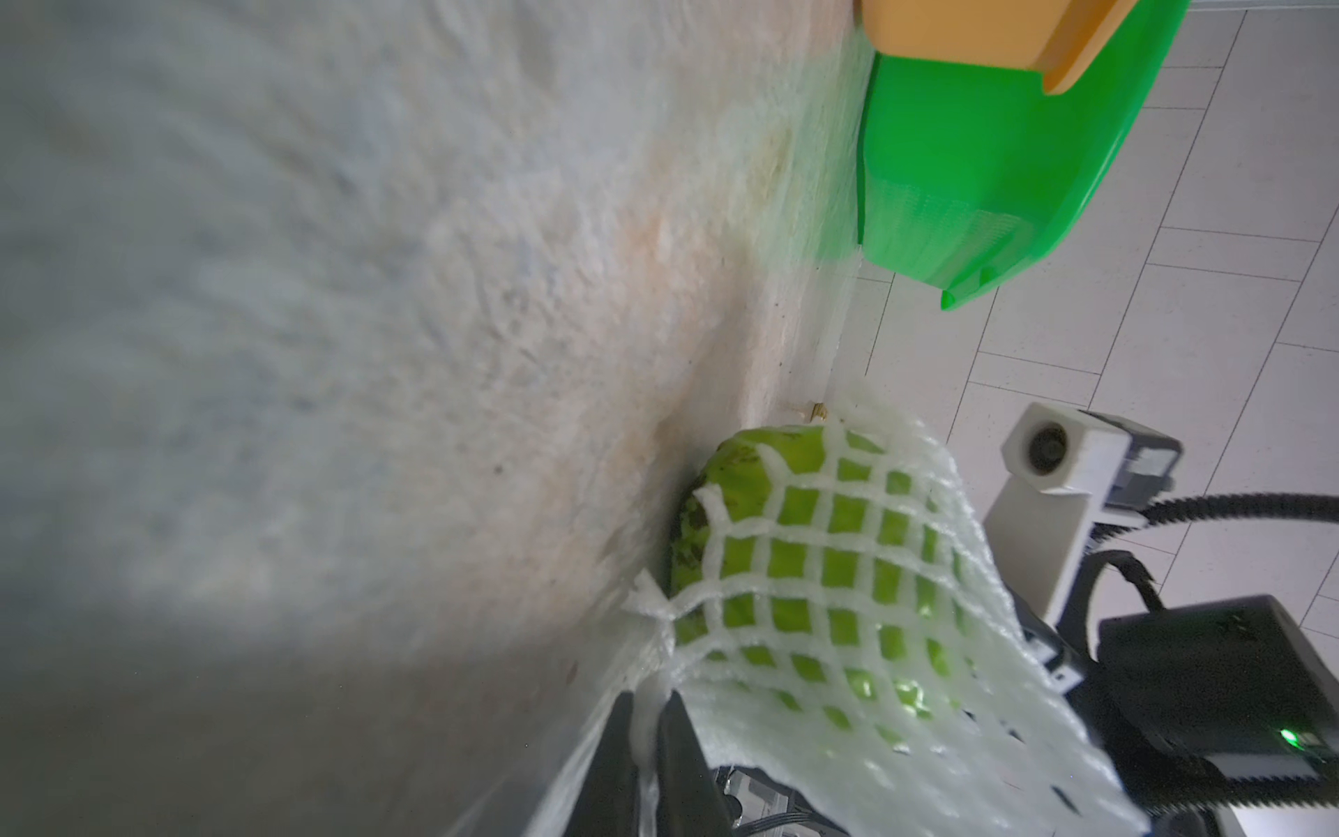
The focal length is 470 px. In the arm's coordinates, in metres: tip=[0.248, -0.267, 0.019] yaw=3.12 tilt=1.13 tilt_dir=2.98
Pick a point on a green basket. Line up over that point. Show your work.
Green basket: at (987, 158)
Spot straight below the gripper: (608, 683)
Gap right in the image ~ 0.230 m
Gap up in the image ~ 0.074 m
Image right, in the arm's axes = (cos(yaw), sin(yaw)) = (cos(3.12), sin(3.12)) = (-1.000, 0.022)
Image up, in the arm's axes = (-sin(yaw), cos(yaw)) = (-0.022, -1.000)
Move = gap right * image right + gap up * image up = 0.230 * (-1.000, 0.022) + 0.074 * (-0.022, -1.000) = (-0.232, -0.069) m
Target = tip + move = (0.248, -0.267) + (-0.232, -0.069) = (0.016, -0.336) m
Distance to move = sqrt((-0.232)**2 + (-0.069)**2) = 0.242 m
Already lined up (within 0.02 m)? 0.242 >= 0.02, so no
